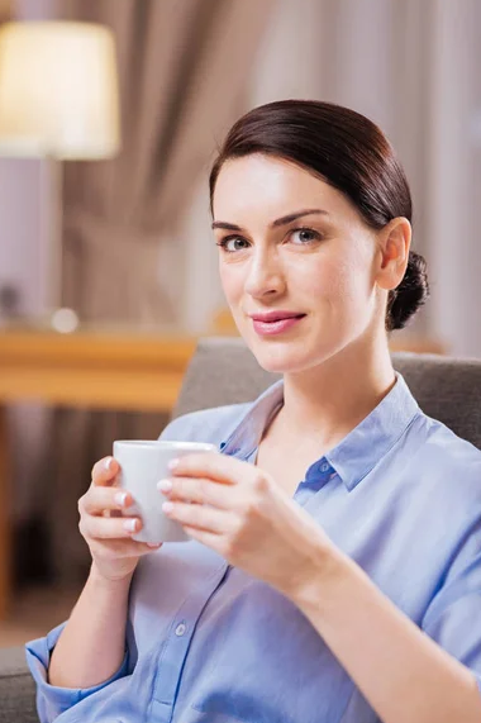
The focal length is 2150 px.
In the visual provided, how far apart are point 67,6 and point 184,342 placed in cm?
187

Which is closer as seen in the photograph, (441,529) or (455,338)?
(441,529)

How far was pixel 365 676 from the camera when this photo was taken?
1666 mm

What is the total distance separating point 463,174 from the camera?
20.4 ft

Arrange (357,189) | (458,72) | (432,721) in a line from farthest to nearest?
(458,72)
(357,189)
(432,721)

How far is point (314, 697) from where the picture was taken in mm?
1875

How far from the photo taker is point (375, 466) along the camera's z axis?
202 cm

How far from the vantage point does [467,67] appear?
6179 mm

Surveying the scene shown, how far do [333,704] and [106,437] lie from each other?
5236 mm

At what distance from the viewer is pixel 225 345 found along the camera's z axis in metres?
2.83

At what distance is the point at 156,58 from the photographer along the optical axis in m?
6.89

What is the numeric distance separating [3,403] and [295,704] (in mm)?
4740

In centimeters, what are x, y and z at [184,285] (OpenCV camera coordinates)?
(-19, -25, 714)

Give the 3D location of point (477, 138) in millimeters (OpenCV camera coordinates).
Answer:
(681, -639, 6162)

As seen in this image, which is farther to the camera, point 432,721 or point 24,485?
point 24,485

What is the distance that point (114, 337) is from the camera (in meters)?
5.74

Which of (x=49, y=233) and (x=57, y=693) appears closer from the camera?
(x=57, y=693)

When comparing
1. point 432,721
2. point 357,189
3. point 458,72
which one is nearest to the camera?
point 432,721

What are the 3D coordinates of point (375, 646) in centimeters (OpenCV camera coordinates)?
(10, 22, 166)

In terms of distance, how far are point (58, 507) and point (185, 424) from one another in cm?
479

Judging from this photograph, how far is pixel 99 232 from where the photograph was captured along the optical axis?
700 centimetres

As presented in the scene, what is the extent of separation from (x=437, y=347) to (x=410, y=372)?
9.74ft

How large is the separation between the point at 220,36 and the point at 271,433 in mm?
4647
